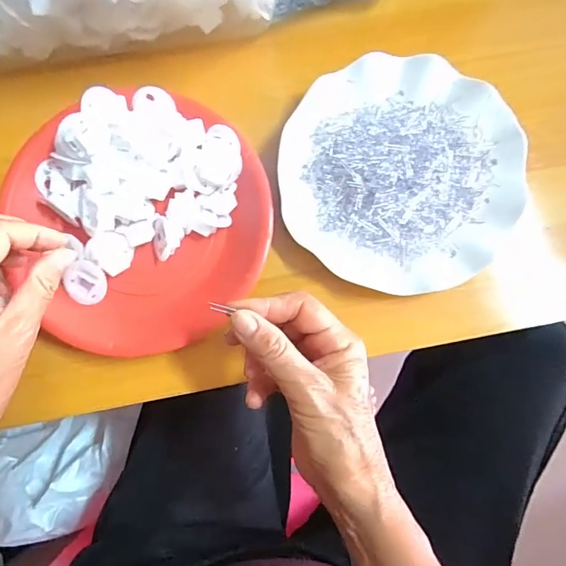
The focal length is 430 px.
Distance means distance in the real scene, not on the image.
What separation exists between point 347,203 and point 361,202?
1.1 centimetres

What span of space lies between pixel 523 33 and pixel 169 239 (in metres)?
0.352

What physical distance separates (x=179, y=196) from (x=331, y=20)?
212 mm

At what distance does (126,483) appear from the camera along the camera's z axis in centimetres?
42.1

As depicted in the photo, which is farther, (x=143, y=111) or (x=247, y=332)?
(x=143, y=111)

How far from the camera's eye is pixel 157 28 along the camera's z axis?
1.082 ft

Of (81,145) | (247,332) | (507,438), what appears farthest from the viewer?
(507,438)

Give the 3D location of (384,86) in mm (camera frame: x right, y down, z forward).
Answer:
(81, -157, 341)

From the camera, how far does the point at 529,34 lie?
1.221 ft

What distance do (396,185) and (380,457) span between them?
7.45 inches

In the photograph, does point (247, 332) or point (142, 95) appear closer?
point (247, 332)

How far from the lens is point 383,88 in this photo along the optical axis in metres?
0.341

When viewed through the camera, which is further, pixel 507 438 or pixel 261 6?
pixel 507 438

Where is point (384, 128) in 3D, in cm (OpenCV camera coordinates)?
(7.7, -11.7, 32.7)

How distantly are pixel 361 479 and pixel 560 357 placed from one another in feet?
1.011

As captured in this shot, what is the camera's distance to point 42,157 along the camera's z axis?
32.2 cm

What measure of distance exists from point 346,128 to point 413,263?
0.115 m

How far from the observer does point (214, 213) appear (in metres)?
0.329

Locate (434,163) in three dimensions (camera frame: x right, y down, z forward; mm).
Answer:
(113, -89, 319)

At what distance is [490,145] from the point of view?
12.88 inches

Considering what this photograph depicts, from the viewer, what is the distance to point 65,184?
0.321 metres

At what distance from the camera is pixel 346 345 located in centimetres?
25.3

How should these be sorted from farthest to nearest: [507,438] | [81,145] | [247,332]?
1. [507,438]
2. [81,145]
3. [247,332]
